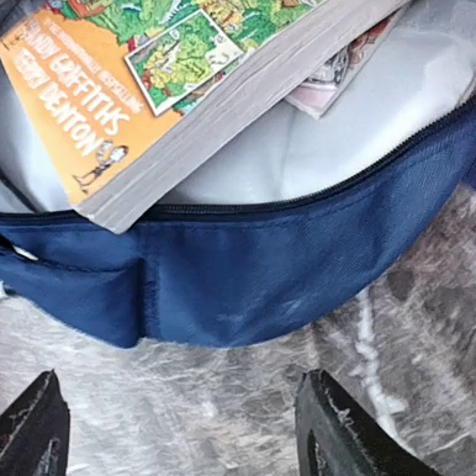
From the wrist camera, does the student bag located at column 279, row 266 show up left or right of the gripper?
Right, I think.
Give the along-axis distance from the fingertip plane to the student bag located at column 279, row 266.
Roughly 0.073 metres ahead of the tips.
